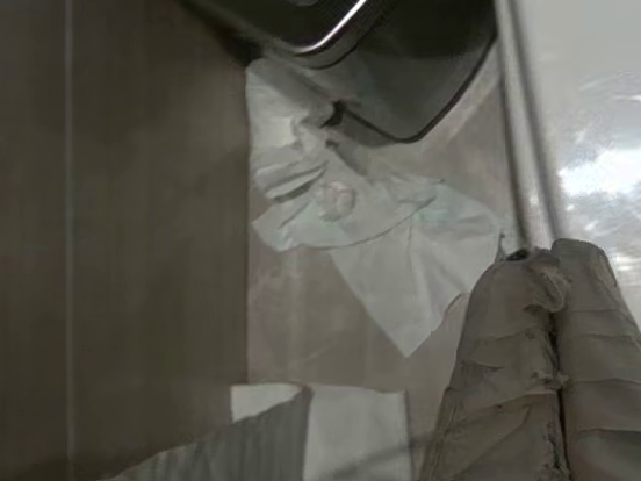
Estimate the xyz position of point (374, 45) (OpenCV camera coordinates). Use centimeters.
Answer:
(4.1, -13.8, 55.3)

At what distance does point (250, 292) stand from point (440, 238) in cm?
21.2

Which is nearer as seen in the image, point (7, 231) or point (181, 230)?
point (7, 231)

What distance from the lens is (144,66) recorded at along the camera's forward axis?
66.2 centimetres

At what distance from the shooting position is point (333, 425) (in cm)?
77.8

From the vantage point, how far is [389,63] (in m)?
0.59

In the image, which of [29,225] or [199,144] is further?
[199,144]

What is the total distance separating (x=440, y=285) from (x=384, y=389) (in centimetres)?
12.5

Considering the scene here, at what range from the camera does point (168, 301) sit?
687 millimetres

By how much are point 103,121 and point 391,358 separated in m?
0.35

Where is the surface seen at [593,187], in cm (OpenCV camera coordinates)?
(10.9, -2.2, 29.1)

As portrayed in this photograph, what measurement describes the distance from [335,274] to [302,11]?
1.098ft

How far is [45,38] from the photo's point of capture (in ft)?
1.83

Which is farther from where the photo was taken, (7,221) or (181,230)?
(181,230)

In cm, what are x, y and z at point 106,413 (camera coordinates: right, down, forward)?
(-15.7, 13.1, 59.9)

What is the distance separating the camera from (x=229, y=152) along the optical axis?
0.79 metres

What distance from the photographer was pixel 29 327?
0.53 metres

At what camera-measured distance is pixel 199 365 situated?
0.73m

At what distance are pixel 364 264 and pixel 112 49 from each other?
0.30 metres

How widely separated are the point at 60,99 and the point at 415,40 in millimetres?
253

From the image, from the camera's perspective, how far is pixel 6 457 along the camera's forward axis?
501 mm
